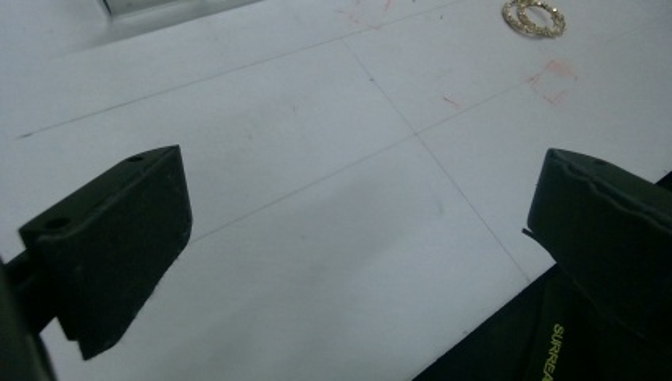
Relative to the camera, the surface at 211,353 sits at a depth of 5.8 inches.
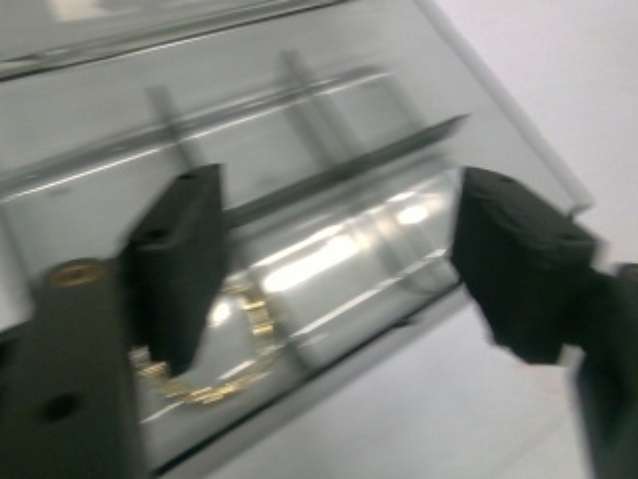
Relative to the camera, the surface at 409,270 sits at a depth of 7.2 inches.
